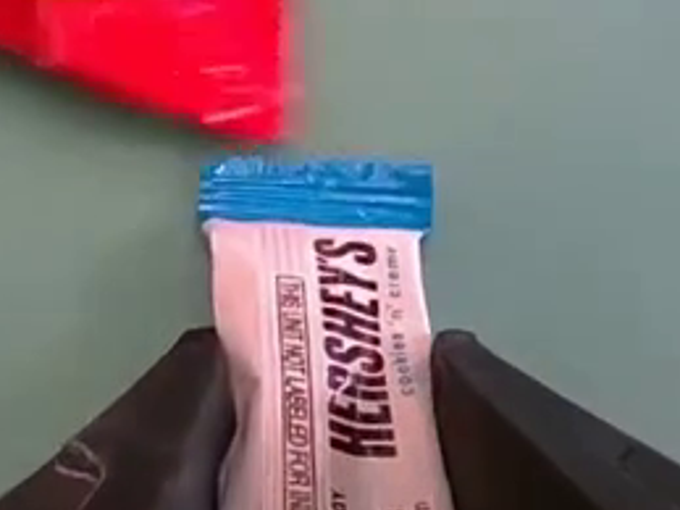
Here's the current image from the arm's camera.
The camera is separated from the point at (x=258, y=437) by 10.1 cm.
